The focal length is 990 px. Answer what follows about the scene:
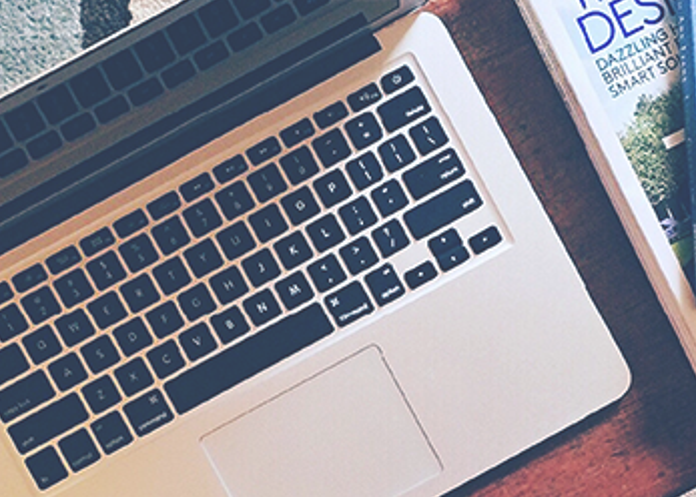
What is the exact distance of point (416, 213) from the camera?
59 centimetres

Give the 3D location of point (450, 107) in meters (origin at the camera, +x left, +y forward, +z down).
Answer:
(-0.06, 0.60, -0.08)

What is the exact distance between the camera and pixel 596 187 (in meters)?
0.63

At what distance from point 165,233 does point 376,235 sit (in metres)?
0.13

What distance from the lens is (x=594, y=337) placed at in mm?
596

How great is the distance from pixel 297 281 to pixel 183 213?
80 mm

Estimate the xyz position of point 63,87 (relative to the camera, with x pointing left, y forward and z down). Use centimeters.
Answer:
(16, 56, -9)

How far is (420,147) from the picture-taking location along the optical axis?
597 millimetres

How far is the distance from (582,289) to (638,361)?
0.21 ft

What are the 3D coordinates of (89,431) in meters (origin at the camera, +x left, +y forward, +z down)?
(0.15, 0.59, 0.11)

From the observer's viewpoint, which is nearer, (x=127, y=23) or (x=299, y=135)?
(x=299, y=135)

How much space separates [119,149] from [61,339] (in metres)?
0.12

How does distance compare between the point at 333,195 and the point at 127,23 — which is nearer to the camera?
the point at 333,195

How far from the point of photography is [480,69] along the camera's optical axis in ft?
2.11

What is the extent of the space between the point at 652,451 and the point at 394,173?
237 millimetres

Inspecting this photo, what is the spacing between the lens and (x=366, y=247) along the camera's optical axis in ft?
1.94

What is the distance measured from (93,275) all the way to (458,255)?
0.22 m

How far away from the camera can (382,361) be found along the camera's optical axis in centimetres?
59

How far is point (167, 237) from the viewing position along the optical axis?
0.60 m

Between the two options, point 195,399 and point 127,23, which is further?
point 127,23

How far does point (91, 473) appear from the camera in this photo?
59 centimetres
